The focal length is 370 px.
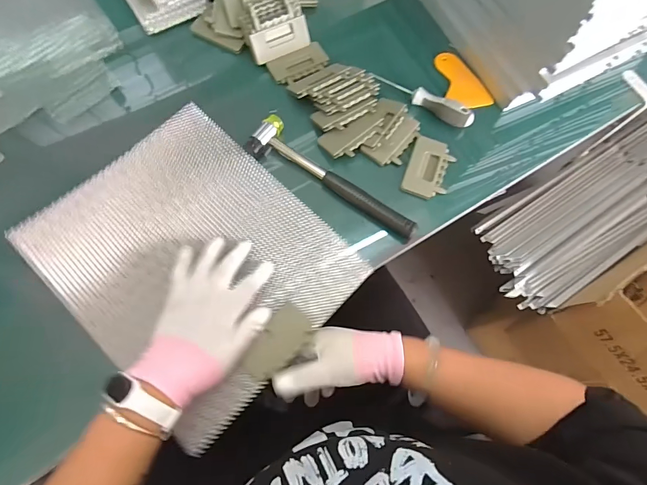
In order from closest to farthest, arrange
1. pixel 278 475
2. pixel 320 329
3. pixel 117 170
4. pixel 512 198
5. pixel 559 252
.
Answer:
pixel 278 475, pixel 320 329, pixel 117 170, pixel 559 252, pixel 512 198

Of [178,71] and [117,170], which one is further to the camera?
[178,71]

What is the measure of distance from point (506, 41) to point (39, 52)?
25.01 inches

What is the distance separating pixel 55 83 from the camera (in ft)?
1.635

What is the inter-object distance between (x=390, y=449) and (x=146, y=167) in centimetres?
42.5

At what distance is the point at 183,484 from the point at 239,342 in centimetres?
34.0

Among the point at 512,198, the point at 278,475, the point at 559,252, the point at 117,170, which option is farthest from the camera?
the point at 512,198

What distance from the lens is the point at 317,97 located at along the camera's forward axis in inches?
19.43

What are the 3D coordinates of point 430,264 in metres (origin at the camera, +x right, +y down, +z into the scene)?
(0.352, 0.071, 1.213)

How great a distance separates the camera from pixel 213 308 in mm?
388

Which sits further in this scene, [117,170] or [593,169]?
[593,169]

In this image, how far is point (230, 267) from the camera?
0.419 metres

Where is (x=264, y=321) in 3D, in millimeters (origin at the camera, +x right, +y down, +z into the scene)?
(-65, 88, 409)

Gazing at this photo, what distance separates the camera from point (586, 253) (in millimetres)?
625

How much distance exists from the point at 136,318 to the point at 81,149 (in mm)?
901

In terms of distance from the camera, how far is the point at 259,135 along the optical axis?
1.561 feet

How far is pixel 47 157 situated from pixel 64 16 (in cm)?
60.7

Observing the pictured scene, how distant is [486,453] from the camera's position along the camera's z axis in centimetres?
29.3

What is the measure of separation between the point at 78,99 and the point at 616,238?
0.865 metres

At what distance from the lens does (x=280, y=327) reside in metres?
0.414

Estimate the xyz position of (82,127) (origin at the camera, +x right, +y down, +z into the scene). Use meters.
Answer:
(-0.688, -0.327, 1.051)

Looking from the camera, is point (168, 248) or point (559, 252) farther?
point (559, 252)

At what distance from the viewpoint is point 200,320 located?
1.239 feet
